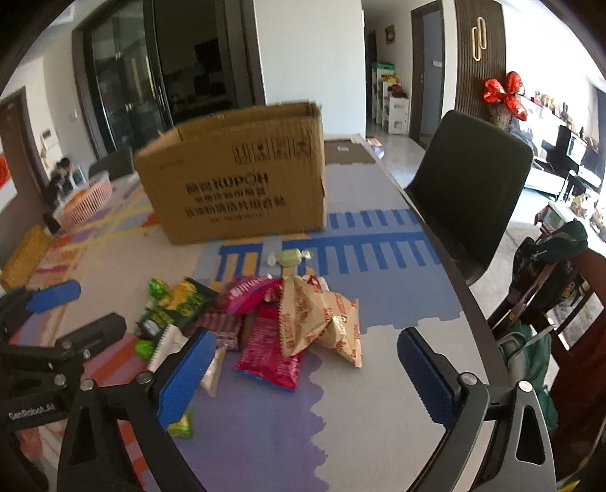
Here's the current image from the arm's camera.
[request] What's the z-distance of the spot at (x=314, y=374) from the camera (mm)? A rough figure will do. Answer in JSON.
[reply] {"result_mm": 179}
[request] Please report the distance between the lens and the spot at (x=150, y=120). I need it in mm. A rough figure will do. Answer in JSON.
[reply] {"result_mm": 1217}
[request] Has the spot at (x=297, y=298) got more than 400 mm of space between it and the camera? Answer in JSON.
[reply] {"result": false}
[request] Quick one: depth of the spot at (x=397, y=106) (mm)? A rough figure will do. Answer in JSON.
[reply] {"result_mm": 2658}
[request] How far away from the viewer does the spot at (x=210, y=184) sit (mm)? A rough figure will do. Answer in JSON.
[reply] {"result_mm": 243}
